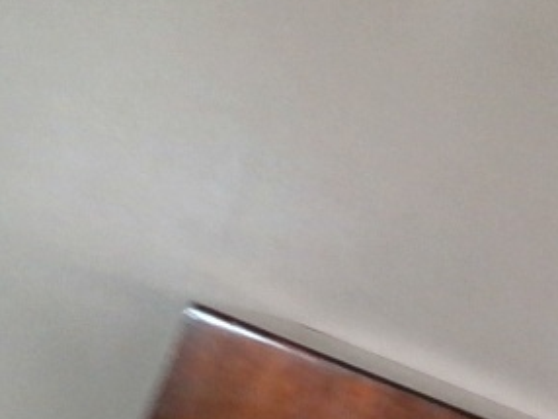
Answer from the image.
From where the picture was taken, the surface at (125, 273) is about 60.2 cm away.
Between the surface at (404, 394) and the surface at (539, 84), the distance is 31.6 cm.
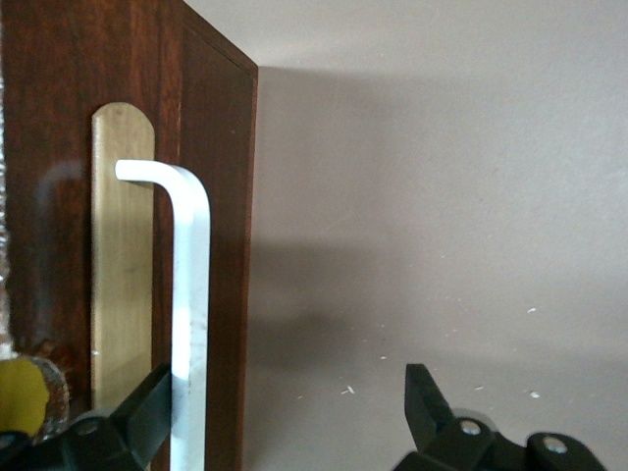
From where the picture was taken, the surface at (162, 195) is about 16.4 cm away.
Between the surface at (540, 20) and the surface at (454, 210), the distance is 12.3 cm.
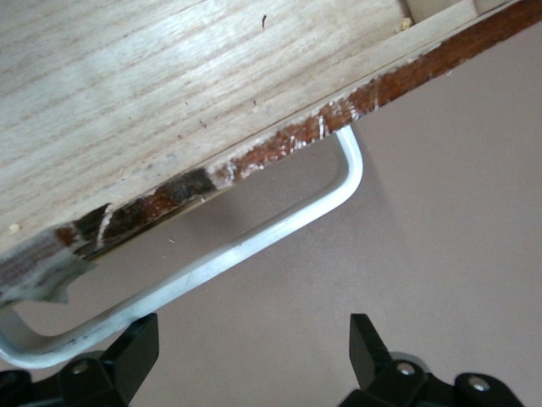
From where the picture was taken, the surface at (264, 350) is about 29.7 cm away.
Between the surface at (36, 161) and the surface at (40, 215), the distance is 2.5 cm.
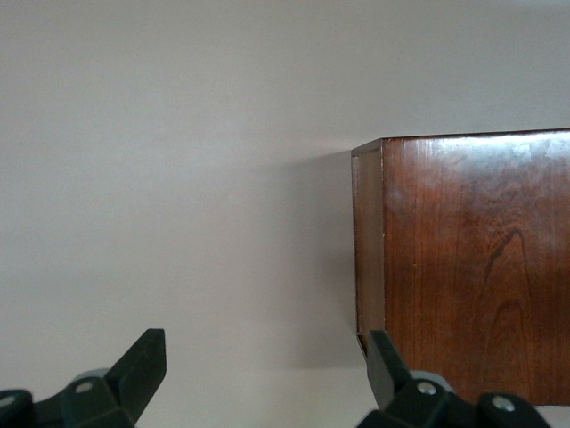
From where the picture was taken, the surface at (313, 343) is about 65.0 cm away.
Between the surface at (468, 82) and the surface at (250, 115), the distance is 38.0 cm.
